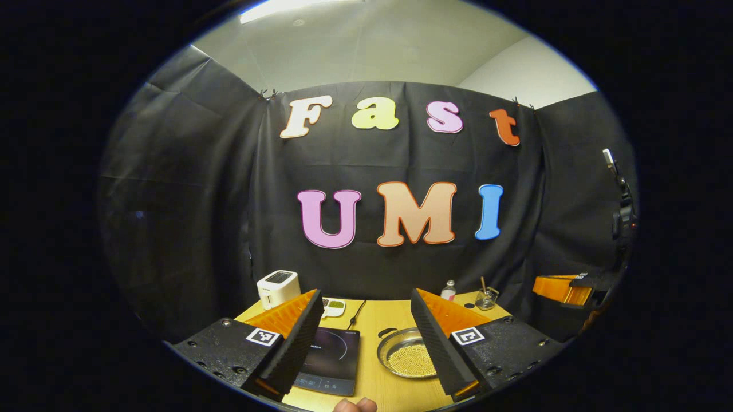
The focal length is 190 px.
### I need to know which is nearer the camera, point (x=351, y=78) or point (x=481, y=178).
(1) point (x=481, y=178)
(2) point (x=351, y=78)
1

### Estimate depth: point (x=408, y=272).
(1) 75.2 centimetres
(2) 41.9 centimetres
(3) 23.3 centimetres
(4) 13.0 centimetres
1

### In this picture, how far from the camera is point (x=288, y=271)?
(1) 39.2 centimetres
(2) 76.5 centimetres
2

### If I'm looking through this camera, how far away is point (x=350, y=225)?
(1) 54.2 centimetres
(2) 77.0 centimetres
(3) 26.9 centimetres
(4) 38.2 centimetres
2

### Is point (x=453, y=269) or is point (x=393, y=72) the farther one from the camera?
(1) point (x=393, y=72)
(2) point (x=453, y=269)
1

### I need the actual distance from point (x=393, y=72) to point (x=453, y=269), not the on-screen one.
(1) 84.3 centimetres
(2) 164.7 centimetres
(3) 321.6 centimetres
2

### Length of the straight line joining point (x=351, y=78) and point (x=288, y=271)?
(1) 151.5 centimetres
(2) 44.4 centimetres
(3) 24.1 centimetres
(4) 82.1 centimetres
1

